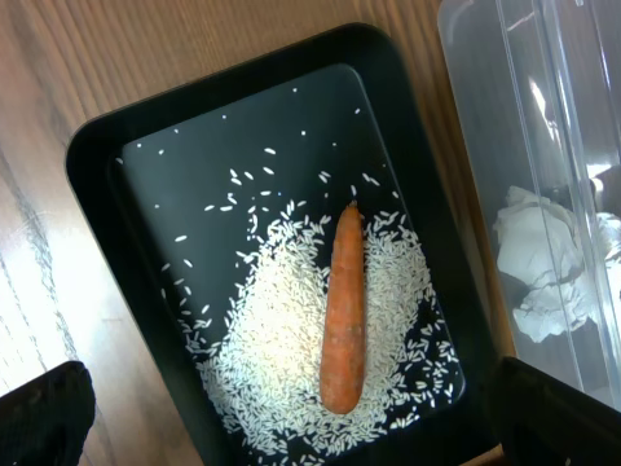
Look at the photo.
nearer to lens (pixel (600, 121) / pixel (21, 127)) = pixel (21, 127)
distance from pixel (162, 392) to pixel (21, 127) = 184mm
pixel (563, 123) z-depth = 299mm
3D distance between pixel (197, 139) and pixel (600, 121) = 281mm
